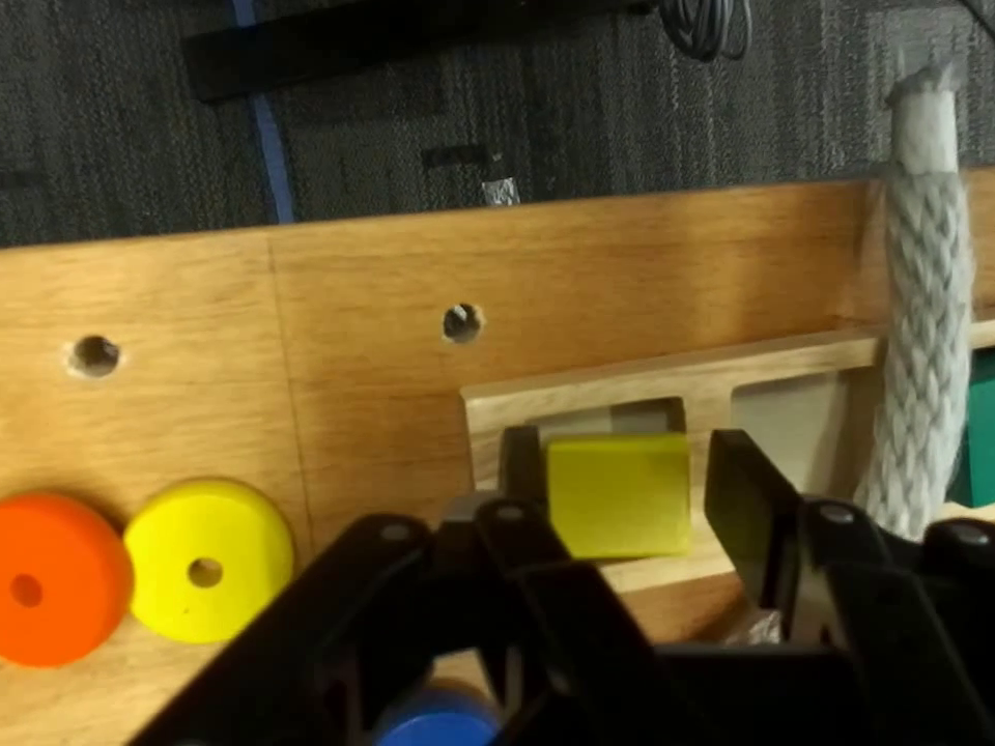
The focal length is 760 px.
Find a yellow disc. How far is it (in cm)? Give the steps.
Pixel: (209, 529)
Edges: (133, 568), (294, 551)
Span in pixels = √((294 − 133)² + (568 − 551)²) = 162 px
True span ≈ 3.4 cm
Depth = focal length × true span / span in pixels = 760 × 3.4 / 162 = 16.0 cm
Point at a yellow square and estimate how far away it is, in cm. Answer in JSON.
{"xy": [619, 497], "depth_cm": 16.5}
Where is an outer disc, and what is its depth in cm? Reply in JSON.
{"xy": [48, 565], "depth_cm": 15.5}
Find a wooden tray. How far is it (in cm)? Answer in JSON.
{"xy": [705, 372], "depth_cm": 17.6}
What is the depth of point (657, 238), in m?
0.181
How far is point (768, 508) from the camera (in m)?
0.134
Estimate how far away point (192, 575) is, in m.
0.169
